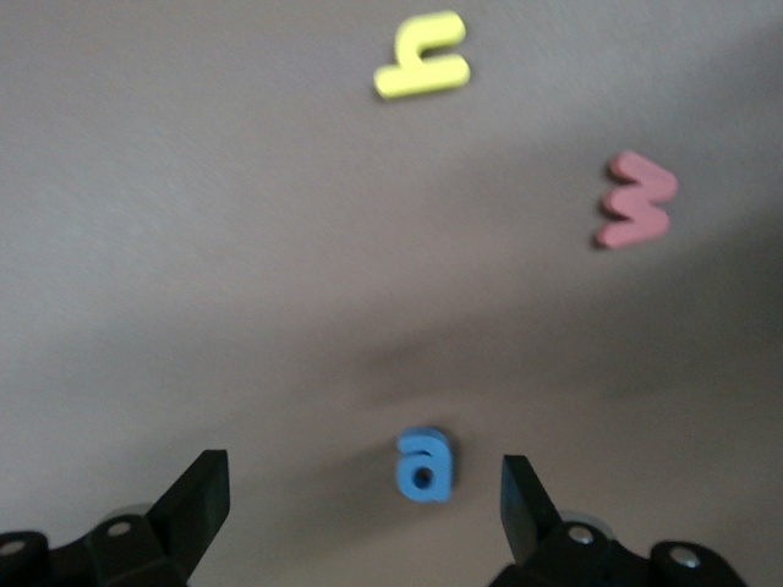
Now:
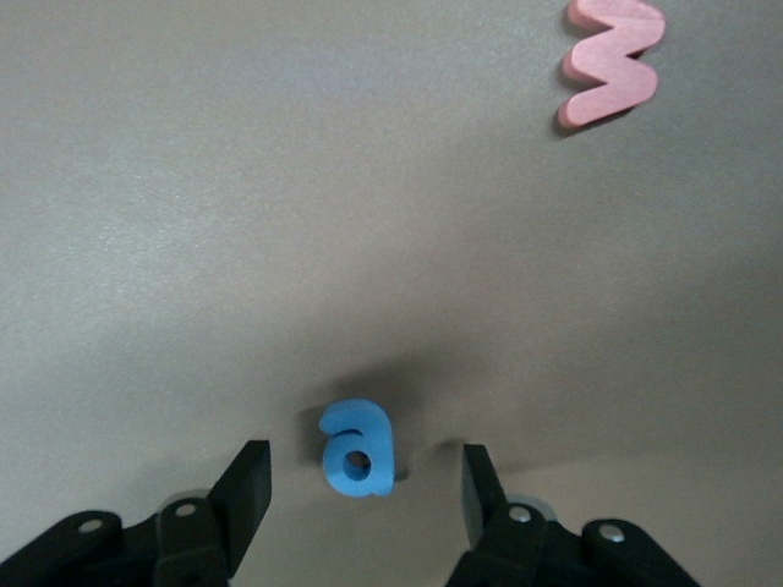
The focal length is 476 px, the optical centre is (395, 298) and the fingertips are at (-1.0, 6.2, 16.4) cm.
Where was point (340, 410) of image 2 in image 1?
[414, 436]
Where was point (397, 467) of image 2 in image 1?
[454, 478]
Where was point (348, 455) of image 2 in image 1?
[417, 469]
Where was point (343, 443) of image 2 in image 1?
[414, 460]
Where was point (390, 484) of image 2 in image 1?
[448, 493]
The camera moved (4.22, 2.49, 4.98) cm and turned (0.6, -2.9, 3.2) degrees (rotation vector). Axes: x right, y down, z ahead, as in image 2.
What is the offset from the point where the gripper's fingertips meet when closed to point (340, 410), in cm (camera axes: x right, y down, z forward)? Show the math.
Same point in image 1: (414, 436)
Lens distortion: small
Without the rotation = (414, 436) rotated by (-0.6, 2.9, -3.2) degrees = (446, 440)
Disparity in x = 446 - 340 = 106 px
Pixels from centre = 446 - 395 = 51 px
Depth = (focal length × move right - pixels from centre × move ahead) / disparity = (476 × 4.22 - 51 × 4.98) / 106 = (2008.72 - 253.98) / 106 = 1754.74 / 106 = 16.6 cm
Right of the camera = (x - centre x) × depth / focal length = (340 - 395) × 16.6 / 476 = -1.9 cm
Down from the camera = (y - centre y) × depth / focal length = (410 - 298) × 16.6 / 476 = 3.9 cm
Offset = (right, down, depth) - fingertips = (-1.9, 3.9, 16.6) - (-1.0, 6.2, 16.4) = (-0.9, -2.3, 0.2) cm
Is that point where the fingertips would close? no
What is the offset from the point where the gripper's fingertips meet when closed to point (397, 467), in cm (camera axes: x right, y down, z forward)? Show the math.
Same point in image 1: (454, 478)
Lens distortion: small
Without the rotation = (454, 478) rotated by (-0.6, 2.9, -3.2) degrees = (489, 481)
Disparity in x = 489 - 397 = 92 px
Pixels from centre = 489 - 395 = 94 px
Depth = (focal length × move right - pixels from centre × move ahead) / disparity = (476 × 4.22 - 94 × 4.98) / 92 = (2008.72 - 468.12) / 92 = 1540.6 / 92 = 16.7 cm
Right of the camera = (x - centre x) × depth / focal length = (397 - 395) × 16.7 / 476 = 0.1 cm
Down from the camera = (y - centre y) × depth / focal length = (467 - 298) × 16.7 / 476 = 5.9 cm
Offset = (right, down, depth) - fingertips = (0.1, 5.9, 16.7) - (-1.0, 6.2, 16.4) = (1.1, -0.3, 0.3) cm
Is that point where the fingertips would close? yes
